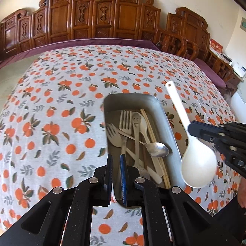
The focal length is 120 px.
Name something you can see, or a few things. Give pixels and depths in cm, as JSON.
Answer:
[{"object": "orange-print cloth", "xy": [50, 113], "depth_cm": 24.9}, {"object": "smiley-faced spoon", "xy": [136, 121], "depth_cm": 24.6}, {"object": "steel spoon", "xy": [158, 149], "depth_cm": 20.0}, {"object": "metal tray", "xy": [166, 121], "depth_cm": 22.0}]

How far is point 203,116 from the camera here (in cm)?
32.7

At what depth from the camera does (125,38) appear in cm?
100.0

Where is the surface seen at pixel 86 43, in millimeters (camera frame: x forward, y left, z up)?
(810, 311, 700)

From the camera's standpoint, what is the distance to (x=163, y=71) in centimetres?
43.5

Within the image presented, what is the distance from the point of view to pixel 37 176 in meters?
0.164

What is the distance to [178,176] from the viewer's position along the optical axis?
0.575 feet

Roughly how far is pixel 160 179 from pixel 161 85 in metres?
0.300

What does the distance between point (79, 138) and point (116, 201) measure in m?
0.142

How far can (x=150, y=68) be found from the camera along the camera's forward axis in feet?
1.419

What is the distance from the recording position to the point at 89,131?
23.8cm

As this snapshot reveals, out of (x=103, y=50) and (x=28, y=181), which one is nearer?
(x=28, y=181)

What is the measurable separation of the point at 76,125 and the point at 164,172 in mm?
213

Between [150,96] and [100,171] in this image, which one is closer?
[100,171]

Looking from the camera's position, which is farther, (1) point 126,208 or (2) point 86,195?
(1) point 126,208

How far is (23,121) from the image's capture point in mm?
224

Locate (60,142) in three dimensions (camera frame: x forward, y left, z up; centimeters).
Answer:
(21.4, 13.0, -4.0)

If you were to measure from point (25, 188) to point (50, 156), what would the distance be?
9.6 centimetres
